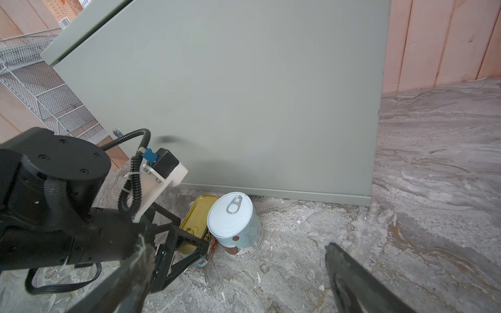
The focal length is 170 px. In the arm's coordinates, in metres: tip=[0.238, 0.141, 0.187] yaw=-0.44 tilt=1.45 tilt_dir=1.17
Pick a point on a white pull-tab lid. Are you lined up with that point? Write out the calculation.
White pull-tab lid: pixel (230, 213)
Spot straight below the gripper: below the image
Error right in the image: about -0.054 m
Error up in the image: about 0.124 m
Image right, in the arm's axes = (cos(yaw), sin(yaw)) = (cos(-0.44), sin(-0.44)) = (0.905, -0.426)
Image up, in the arm's axes = (-sin(yaw), cos(yaw)) = (0.426, 0.905)
Move = error right * image right + error up * image up = -0.054 * (0.905, -0.426) + 0.124 * (0.426, 0.905) = (0.004, 0.135) m
Target = tip + move = (0.238, 0.141) + (0.004, 0.135) = (0.242, 0.276) m
Length of the move = sqrt(0.004^2 + 0.135^2) = 0.135 m
Lined up (within 0.02 m)? 0.135 >= 0.02, so no
